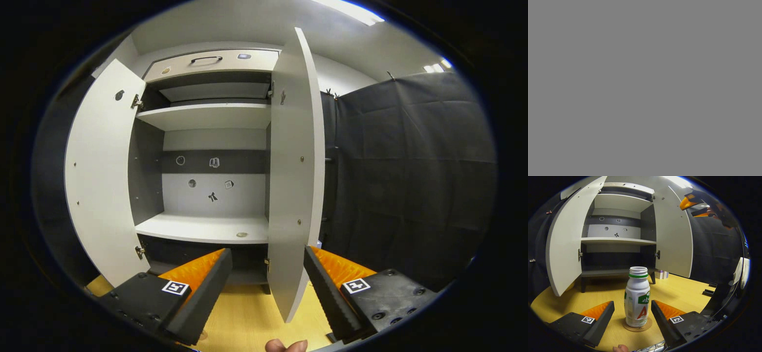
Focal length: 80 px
Of the bottle at (637, 297) and the wooden table at (684, 298), which has the smaller depth?
A) the wooden table
B) the bottle
=> B)
how far is the wooden table at (684, 298) from the bottle at (637, 297) in real life
A) 21.1 in
B) 14.7 in
=> B)
Distance from camera: which is greater, the spot at pixel (688, 223) or the spot at pixel (672, 242)?
A) the spot at pixel (688, 223)
B) the spot at pixel (672, 242)
=> B)
Guess how far the spot at pixel (682, 261) is from the lens.
A) 14.3 in
B) 7.3 in
=> A)
Using depth, how far is the spot at pixel (682, 261) from the spot at pixel (672, 242)?
A) 3.2 in
B) 5.1 in
=> B)
